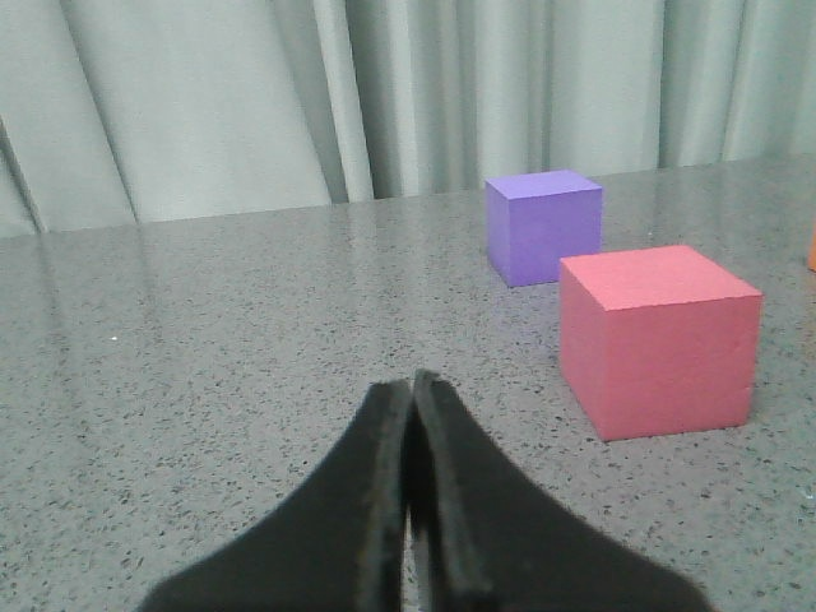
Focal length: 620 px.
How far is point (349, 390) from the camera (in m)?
0.304
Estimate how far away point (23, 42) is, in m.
0.557
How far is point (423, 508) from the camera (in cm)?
8.9
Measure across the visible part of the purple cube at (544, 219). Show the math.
Real size ~ 7.5 cm
Edge pixels: (539, 174), (551, 281)
Size in pixels = sqrt((551 - 539)**2 + (281 - 174)**2) = 108 px
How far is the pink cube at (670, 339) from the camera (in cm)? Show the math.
Real size ~ 8.0 cm
Edge pixels: (562, 351), (757, 331)
Size in pixels = sqrt((757 - 562)**2 + (351 - 331)**2) = 196 px
Depth = focal length * real size / size in pixels = 620 * 8.0 / 196 = 25.3 cm
